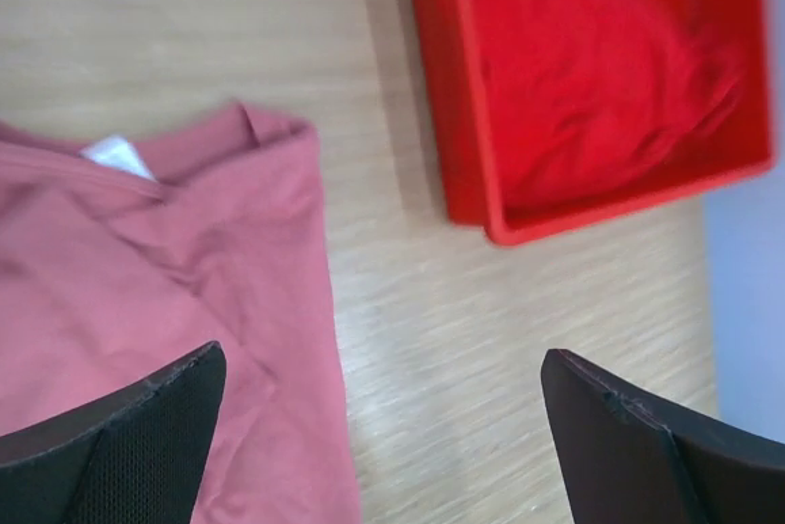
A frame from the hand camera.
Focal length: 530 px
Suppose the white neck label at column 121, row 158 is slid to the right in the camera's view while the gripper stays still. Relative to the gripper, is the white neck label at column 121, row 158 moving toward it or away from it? toward it
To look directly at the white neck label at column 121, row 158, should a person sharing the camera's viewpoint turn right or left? left
